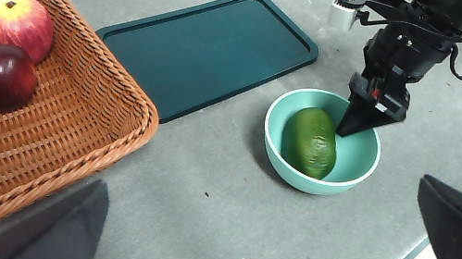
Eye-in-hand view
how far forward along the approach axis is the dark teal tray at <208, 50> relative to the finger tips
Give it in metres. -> Measured along the approach axis, the fingertips are short of the dark teal tray at <208, 50> by 0.431 meters.
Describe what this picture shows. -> A green fruit sits in a teal bowl on a grey surface, with a black robotic gripper reaching to the bowl, a dark green tray behind it and a wicker basket of reddish fruit to the left.
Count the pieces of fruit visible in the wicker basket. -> There are two pieces of fruit visible in the basket.
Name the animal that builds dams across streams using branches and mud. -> The beaver
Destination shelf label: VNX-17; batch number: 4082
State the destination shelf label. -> The destination shelf label is VNX-17.
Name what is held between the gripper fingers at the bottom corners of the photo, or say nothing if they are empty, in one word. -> Nothing
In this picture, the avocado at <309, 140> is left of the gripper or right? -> With respect to the fingers, the avocado at <309, 140> is located on the right.
